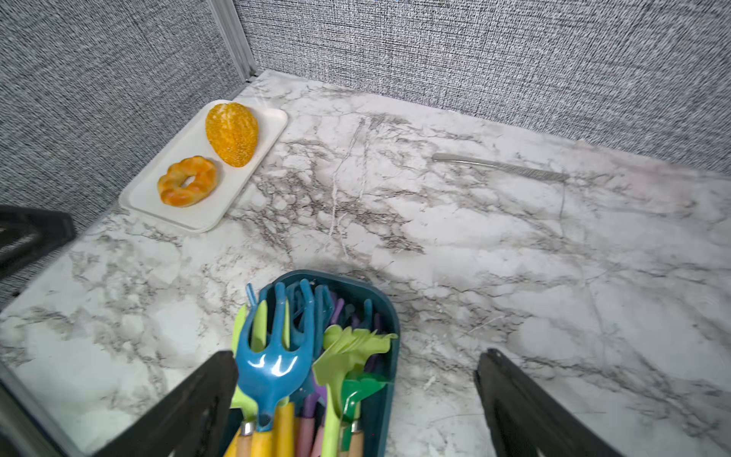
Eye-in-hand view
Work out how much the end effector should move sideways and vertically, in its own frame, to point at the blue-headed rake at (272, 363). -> left by 7.6 cm; down by 12.1 cm
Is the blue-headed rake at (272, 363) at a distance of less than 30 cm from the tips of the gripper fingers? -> yes
